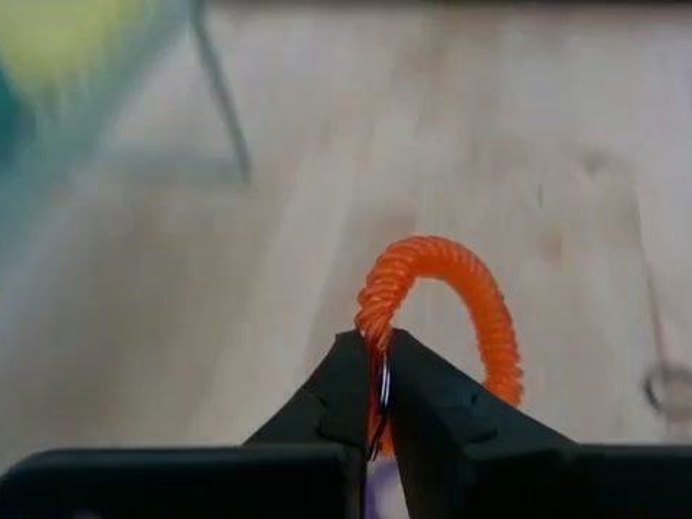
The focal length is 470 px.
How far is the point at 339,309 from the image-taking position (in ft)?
0.933

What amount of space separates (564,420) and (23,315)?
1.098 feet

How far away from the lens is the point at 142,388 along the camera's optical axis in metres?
0.265

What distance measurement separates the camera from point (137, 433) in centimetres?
25.0

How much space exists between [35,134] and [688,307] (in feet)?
1.110

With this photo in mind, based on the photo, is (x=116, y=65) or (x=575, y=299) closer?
(x=116, y=65)

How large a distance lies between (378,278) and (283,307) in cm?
19.0

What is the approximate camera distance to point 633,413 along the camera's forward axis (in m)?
0.235

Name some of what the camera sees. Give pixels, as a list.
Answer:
- orange ring band (443, 306)

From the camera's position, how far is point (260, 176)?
35.8cm

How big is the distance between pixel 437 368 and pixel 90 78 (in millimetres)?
210

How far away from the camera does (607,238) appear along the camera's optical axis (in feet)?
0.972

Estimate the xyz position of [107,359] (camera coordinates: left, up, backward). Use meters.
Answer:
(0.145, -0.061, -0.278)

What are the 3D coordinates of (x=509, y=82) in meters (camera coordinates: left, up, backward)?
(-0.136, 0.148, -0.394)

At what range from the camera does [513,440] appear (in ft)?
0.194

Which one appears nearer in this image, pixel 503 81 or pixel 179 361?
pixel 179 361

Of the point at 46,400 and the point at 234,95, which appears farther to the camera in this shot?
the point at 234,95

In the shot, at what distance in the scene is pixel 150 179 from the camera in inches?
14.45
